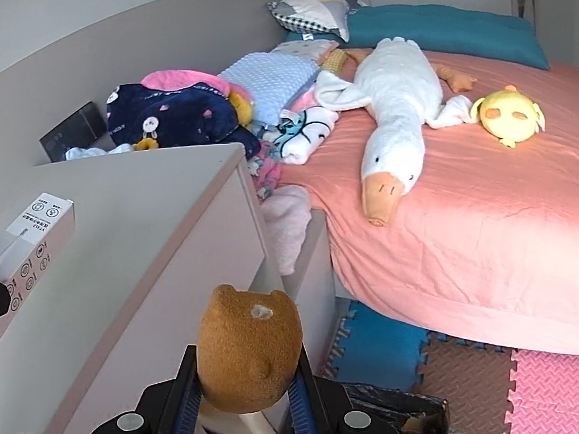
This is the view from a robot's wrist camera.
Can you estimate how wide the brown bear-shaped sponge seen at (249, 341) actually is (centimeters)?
3.1 cm
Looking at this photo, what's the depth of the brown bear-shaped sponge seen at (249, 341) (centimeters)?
10.0 cm
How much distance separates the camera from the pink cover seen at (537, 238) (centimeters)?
54.5 cm
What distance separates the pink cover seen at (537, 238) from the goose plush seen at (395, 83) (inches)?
21.2 in
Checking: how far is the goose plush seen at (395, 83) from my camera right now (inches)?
30.9 in
